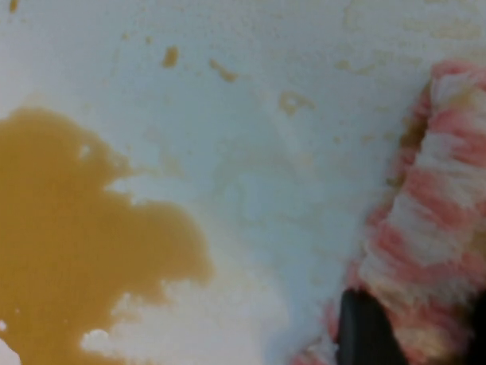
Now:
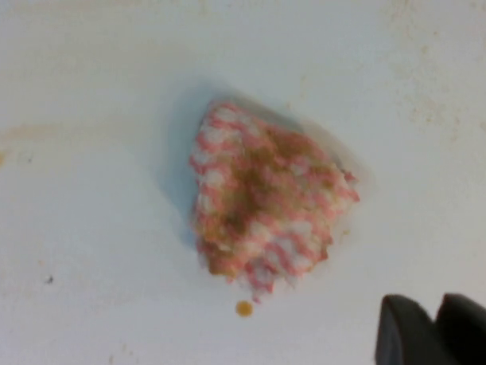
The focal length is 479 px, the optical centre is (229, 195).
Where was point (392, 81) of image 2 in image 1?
out of view
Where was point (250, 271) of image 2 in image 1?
out of view
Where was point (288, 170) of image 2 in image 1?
out of view
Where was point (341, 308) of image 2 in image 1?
out of view
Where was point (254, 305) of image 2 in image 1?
out of view
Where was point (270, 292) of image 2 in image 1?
out of view
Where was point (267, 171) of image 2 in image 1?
out of view
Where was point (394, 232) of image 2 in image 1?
out of view
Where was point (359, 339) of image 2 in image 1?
out of view
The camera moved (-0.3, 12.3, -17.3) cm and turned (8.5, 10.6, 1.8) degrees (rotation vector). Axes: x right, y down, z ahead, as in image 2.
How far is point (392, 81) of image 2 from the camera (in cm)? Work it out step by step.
Match in image 1: out of view, so can't triangulate
Depth ≈ 32.5 cm
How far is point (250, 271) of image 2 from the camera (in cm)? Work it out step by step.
Match in image 1: out of view, so can't triangulate
Depth ≈ 31.0 cm
